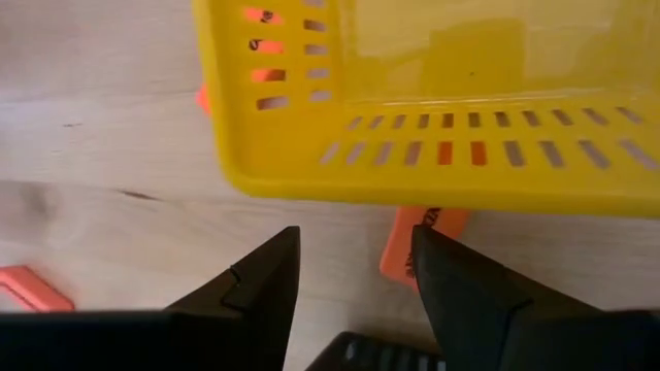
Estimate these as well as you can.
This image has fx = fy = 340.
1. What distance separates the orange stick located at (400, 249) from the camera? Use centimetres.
around 12.3 cm
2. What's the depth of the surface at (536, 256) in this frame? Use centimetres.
around 11.6 cm
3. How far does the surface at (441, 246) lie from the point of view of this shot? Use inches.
around 3.5 in
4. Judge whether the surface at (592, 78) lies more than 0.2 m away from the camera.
no
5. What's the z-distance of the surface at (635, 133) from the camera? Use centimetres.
around 7.2 cm
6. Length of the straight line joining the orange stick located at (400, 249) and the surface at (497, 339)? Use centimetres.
around 6.1 cm
